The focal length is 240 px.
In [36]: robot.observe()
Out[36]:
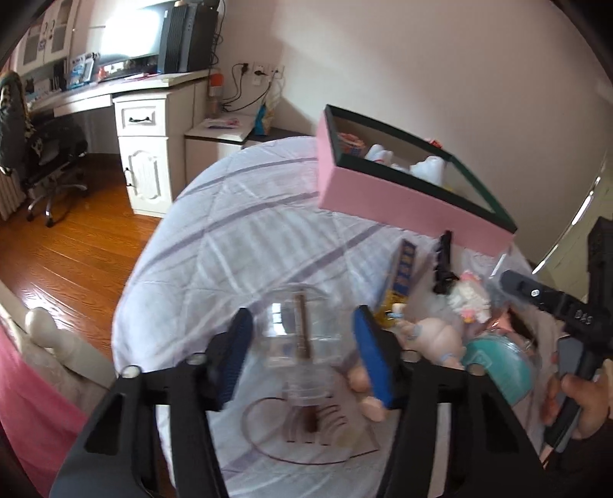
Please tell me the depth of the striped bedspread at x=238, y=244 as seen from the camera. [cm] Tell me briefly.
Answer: The striped bedspread at x=238, y=244 sits about 16.1 centimeters away.
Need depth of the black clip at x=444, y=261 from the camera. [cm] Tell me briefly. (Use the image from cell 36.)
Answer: 19.1 centimeters, roughly.
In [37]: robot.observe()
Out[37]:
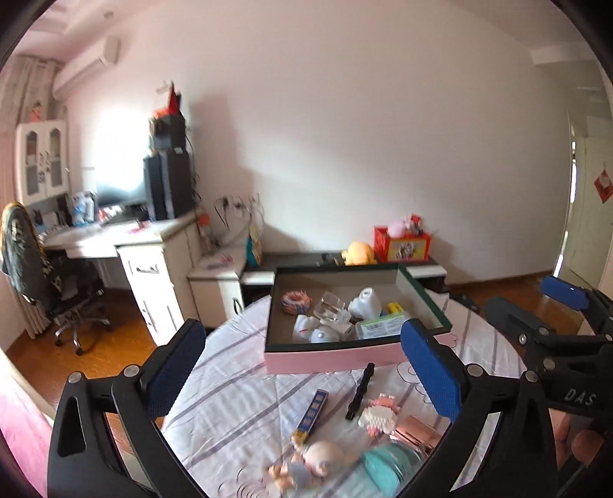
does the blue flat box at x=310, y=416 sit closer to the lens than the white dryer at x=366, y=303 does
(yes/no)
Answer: Yes.
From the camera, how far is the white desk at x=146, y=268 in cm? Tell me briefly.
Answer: 97.8 centimeters from the camera.
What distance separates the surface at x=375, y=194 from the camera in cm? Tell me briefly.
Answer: The depth is 142.7 centimeters.
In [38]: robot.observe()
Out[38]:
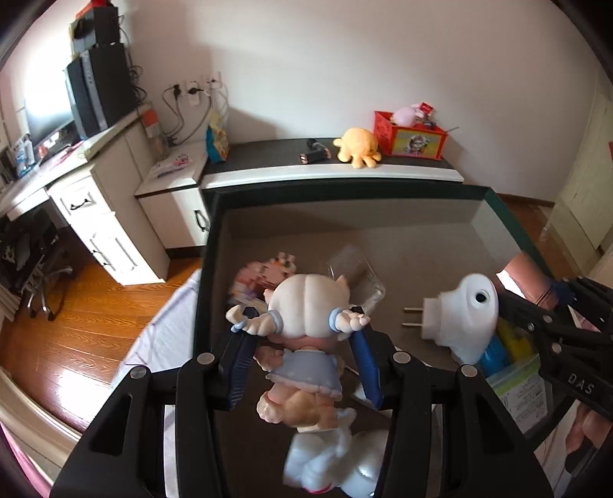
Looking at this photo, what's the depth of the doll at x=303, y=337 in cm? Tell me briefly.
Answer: It's about 9.8 centimeters away.
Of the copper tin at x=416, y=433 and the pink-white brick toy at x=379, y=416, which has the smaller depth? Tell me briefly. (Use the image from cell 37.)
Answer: The copper tin.
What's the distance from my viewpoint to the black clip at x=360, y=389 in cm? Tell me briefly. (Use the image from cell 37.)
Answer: It's 26.0 centimeters away.
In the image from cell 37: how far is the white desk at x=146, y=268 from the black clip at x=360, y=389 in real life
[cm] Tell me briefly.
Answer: Just about 110.6 centimeters.
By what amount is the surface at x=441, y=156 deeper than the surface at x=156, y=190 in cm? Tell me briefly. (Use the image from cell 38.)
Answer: Something like 24.2 centimeters.
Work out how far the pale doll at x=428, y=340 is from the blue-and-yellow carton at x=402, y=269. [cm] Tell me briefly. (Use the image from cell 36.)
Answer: Approximately 6.3 centimeters.
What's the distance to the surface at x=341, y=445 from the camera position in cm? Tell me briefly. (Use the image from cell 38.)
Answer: It's roughly 7.7 centimeters from the lens.
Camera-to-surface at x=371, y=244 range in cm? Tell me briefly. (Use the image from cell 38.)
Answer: I'd estimate 21.1 centimeters.
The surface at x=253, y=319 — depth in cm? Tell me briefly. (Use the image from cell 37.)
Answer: About 42.0 centimeters from the camera.
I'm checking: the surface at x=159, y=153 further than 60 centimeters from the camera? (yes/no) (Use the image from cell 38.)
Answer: Yes.
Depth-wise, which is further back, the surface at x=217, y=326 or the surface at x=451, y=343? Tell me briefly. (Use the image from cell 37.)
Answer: The surface at x=217, y=326 is deeper.
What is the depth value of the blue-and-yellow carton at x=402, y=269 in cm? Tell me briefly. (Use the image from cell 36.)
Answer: That's 16.3 centimeters.
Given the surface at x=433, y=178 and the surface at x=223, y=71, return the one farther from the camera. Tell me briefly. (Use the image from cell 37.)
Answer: I think the surface at x=433, y=178.
